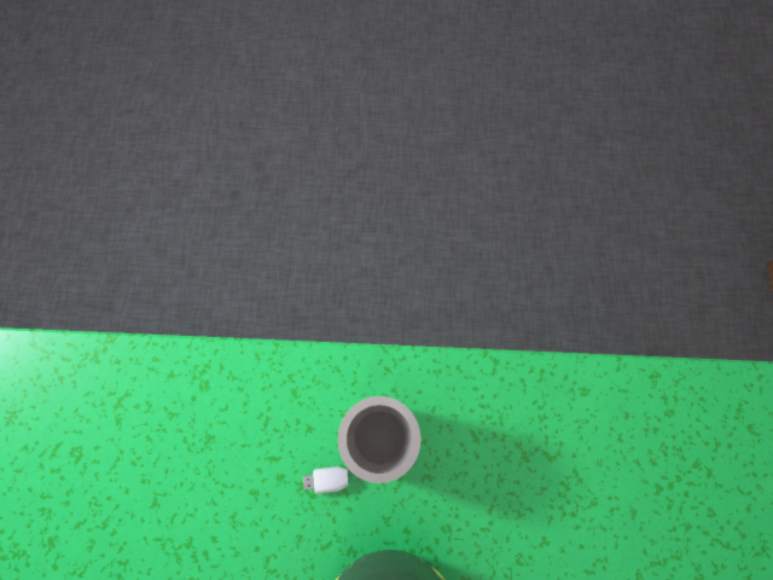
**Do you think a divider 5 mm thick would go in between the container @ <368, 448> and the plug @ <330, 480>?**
yes

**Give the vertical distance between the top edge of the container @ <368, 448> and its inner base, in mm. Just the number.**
43

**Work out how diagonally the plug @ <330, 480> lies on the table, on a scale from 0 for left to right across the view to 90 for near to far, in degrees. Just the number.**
7

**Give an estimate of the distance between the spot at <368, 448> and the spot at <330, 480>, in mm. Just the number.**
30

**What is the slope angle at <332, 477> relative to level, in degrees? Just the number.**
2

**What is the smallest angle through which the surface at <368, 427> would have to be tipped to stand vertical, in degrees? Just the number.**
90

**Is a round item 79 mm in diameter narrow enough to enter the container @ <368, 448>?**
no

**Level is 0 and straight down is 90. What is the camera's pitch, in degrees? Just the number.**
74

